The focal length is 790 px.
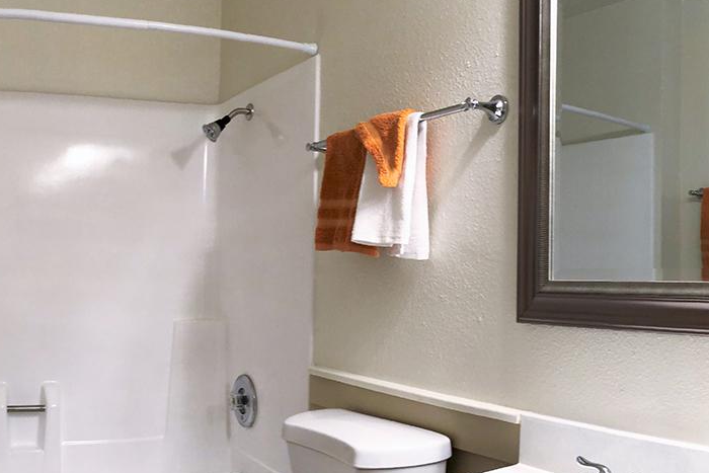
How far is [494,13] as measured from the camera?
1.64m

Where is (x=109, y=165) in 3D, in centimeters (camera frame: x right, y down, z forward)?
(-90, -26, 300)

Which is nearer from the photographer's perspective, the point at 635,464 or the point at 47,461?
the point at 635,464

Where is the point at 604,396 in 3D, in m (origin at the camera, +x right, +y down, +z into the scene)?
(0.44, 0.28, 1.35)

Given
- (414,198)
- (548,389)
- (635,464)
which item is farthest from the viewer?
(414,198)

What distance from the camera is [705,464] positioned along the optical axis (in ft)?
3.74

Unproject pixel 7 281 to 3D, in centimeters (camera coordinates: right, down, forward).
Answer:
(-122, 16, 287)

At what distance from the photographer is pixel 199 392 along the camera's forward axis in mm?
2973

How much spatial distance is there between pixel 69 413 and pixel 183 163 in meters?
1.01

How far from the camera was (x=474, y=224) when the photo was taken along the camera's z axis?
168 cm

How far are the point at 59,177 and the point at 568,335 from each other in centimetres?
214

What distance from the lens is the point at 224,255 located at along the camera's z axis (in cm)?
301

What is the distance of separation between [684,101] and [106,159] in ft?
7.42

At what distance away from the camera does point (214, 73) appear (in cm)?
315

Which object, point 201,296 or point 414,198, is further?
point 201,296

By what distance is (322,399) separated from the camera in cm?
219

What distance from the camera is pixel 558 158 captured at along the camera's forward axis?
1.47 meters

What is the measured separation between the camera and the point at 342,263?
2.16 m

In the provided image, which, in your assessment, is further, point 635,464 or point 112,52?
point 112,52

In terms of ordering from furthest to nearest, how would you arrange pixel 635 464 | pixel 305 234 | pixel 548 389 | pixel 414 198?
pixel 305 234
pixel 414 198
pixel 548 389
pixel 635 464

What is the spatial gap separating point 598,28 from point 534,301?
1.66 ft

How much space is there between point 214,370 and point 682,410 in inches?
80.5

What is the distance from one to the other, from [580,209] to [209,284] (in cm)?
191
